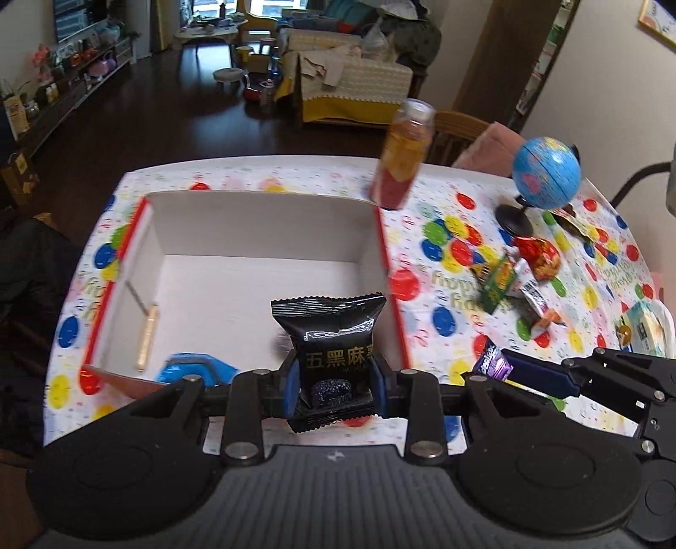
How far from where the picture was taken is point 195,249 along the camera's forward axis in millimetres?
385

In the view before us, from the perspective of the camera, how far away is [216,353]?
0.327 metres

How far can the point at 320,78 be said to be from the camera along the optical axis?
1.558 meters

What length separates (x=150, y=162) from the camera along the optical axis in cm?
157.7

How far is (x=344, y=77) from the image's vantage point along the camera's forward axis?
1.582 m

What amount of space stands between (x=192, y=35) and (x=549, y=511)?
352.4 cm

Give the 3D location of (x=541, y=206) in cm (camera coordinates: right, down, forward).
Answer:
(37.1, -13.5, 46.9)

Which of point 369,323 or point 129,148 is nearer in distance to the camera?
point 369,323

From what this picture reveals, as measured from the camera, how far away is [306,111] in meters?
1.757

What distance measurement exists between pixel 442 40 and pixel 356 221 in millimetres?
1967

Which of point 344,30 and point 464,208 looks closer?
point 464,208

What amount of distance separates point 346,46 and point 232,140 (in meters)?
1.007

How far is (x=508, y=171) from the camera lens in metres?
0.838

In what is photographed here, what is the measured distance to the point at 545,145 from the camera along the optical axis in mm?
414

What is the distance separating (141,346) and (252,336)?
13.2 cm

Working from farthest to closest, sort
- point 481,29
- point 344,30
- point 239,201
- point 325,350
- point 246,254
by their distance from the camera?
point 344,30 → point 481,29 → point 246,254 → point 239,201 → point 325,350

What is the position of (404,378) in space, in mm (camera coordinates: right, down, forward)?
(24, 34, 104)
